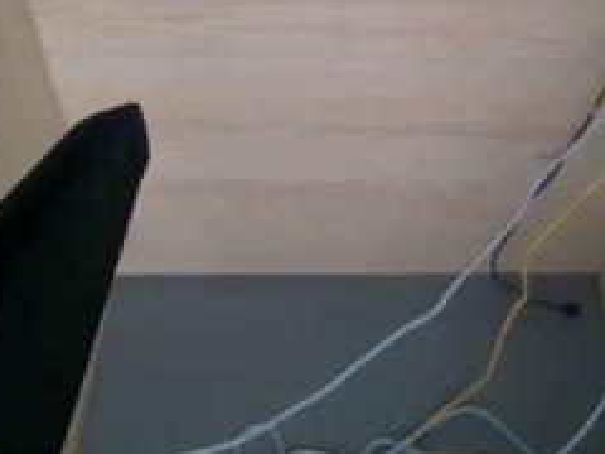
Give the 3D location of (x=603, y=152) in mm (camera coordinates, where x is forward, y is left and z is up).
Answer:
(1030, -390, 94)

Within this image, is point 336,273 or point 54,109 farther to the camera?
point 336,273

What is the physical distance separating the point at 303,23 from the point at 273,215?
1.084ft

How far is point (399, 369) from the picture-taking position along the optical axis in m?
1.161

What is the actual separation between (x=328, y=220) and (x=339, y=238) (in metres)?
0.041

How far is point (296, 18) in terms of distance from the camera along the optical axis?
89.9 cm

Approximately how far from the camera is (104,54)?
942 millimetres

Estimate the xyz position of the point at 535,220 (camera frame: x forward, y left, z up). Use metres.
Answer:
(1.142, -0.330, 0.007)

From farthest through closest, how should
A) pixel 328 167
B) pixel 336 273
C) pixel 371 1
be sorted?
pixel 336 273 > pixel 328 167 > pixel 371 1

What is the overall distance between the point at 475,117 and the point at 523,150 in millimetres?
89

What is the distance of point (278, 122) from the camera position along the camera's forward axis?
102.0 cm

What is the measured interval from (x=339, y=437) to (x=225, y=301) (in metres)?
0.259

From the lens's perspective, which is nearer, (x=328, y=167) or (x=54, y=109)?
(x=54, y=109)

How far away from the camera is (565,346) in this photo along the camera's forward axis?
1169 mm

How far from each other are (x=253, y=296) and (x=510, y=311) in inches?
14.78

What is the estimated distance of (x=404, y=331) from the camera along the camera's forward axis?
119.1 cm

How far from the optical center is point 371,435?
1119 mm

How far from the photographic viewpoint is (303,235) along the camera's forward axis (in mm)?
1192

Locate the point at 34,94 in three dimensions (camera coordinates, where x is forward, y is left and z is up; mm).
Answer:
(923, 285, 143)

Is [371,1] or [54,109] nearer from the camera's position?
[371,1]

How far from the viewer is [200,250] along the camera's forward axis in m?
1.224

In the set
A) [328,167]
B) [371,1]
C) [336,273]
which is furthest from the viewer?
[336,273]

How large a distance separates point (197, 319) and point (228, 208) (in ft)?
0.576
